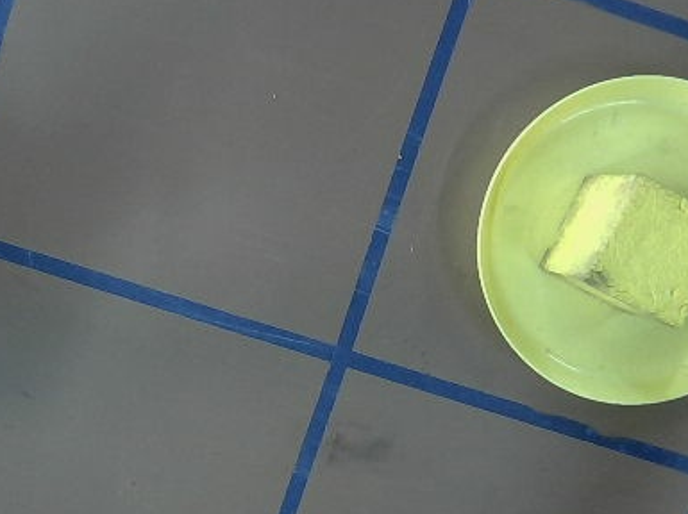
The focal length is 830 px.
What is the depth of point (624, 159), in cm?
47.5
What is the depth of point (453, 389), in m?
0.49
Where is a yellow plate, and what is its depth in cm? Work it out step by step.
Position in the image: (671, 129)
Edges: (638, 77), (638, 404)
Span in pixels = 404 - 77 = 327 px
Physical span ~ 18.6 cm
Depth = focal length * physical span / span in pixels = 830 * 18.6 / 327 = 47.2 cm
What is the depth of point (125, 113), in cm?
46.8
